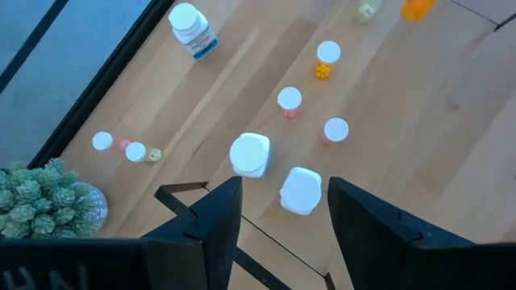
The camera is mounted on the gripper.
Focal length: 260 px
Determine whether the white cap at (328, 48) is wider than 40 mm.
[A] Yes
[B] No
[B]

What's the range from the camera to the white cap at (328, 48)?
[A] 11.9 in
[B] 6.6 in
[A]

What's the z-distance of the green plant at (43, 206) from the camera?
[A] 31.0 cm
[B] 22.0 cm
[A]

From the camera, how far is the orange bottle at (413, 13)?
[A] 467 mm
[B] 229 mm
[B]

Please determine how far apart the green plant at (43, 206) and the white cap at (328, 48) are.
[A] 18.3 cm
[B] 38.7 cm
[B]

